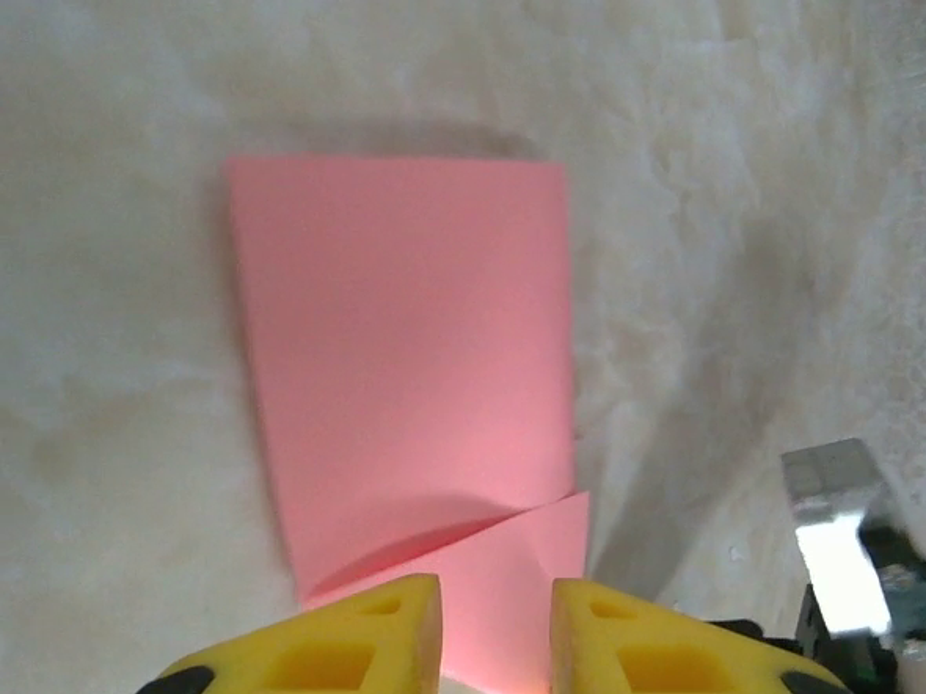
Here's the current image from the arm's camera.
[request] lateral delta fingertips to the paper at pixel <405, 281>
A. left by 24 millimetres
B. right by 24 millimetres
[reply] A. left by 24 millimetres
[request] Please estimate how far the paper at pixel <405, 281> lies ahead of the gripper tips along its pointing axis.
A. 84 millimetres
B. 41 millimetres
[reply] A. 84 millimetres
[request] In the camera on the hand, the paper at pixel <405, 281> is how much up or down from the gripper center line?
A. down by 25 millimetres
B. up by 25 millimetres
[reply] B. up by 25 millimetres
